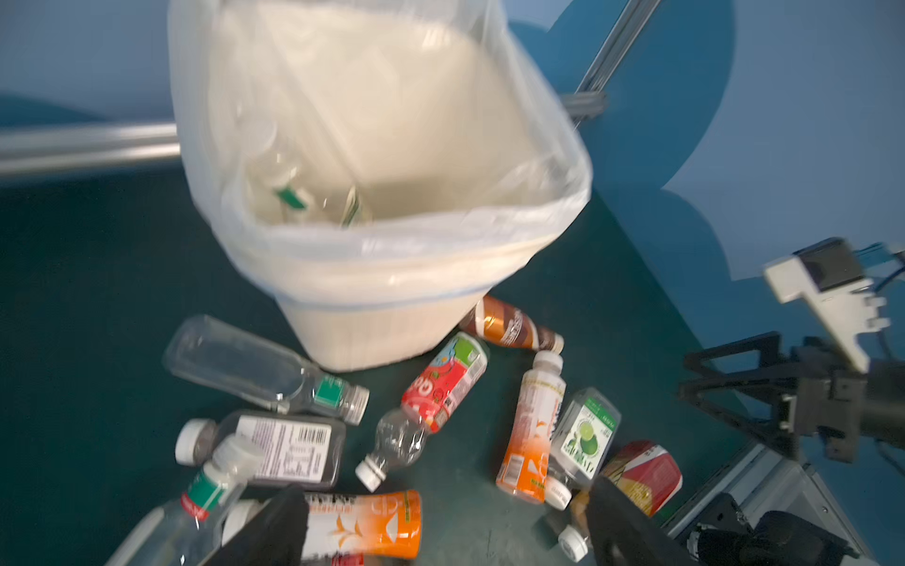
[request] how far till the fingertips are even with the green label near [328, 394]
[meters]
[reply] 0.223 meters
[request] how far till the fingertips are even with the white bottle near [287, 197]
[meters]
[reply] 0.236 meters
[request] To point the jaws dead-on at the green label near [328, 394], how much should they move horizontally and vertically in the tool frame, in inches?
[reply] left by 5.1 inches and down by 6.0 inches
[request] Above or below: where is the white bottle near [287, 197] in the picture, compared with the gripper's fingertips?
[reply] above
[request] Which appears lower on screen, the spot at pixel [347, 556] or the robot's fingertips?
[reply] the spot at pixel [347, 556]
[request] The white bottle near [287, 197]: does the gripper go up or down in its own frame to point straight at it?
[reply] up
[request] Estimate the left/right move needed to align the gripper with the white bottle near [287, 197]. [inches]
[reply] left by 5.4 inches
